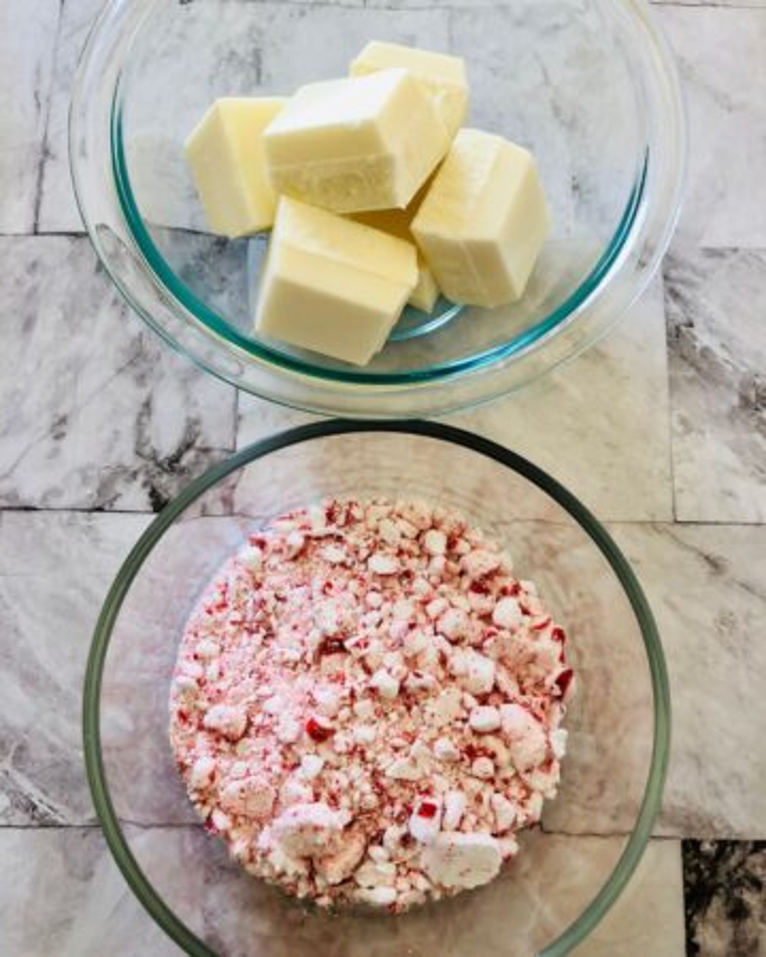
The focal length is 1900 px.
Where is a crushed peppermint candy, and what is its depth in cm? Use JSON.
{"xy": [371, 704], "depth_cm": 55.6}
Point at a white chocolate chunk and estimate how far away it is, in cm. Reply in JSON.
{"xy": [356, 143], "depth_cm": 53.0}
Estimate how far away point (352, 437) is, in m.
0.602
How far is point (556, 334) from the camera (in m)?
0.568
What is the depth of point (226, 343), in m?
0.567
